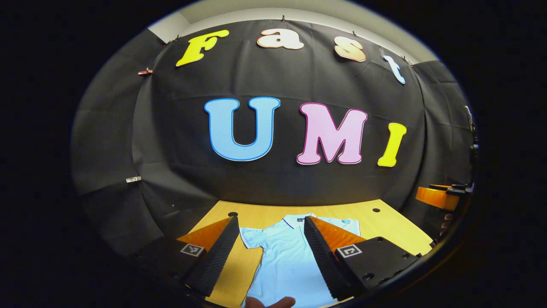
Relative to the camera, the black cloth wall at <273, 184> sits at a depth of 0.65 meters.
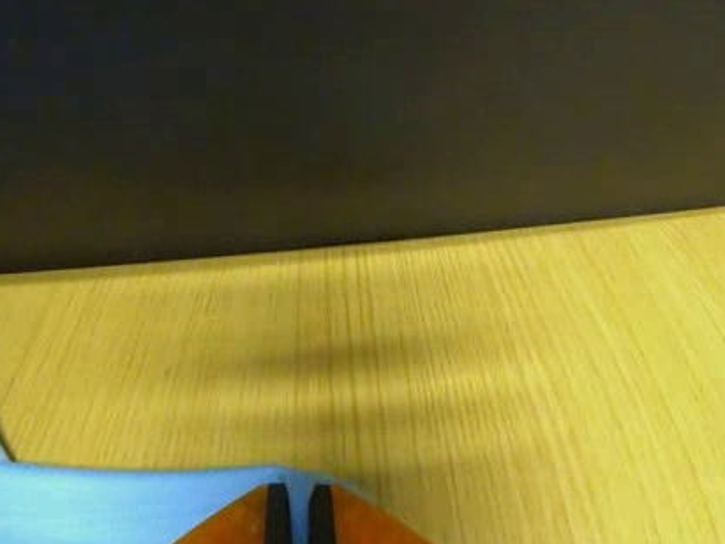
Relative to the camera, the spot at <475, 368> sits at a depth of 0.20 meters.
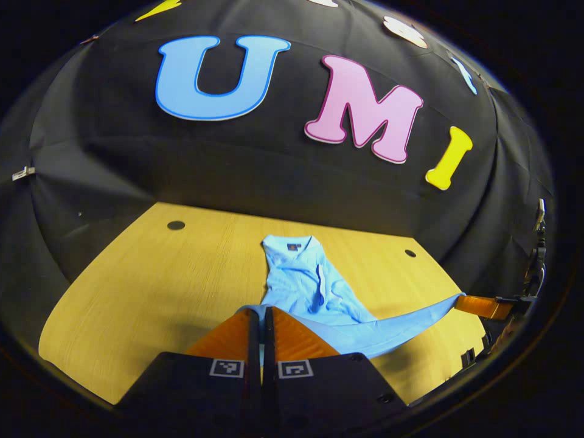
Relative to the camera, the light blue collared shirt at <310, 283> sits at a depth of 0.37 meters.
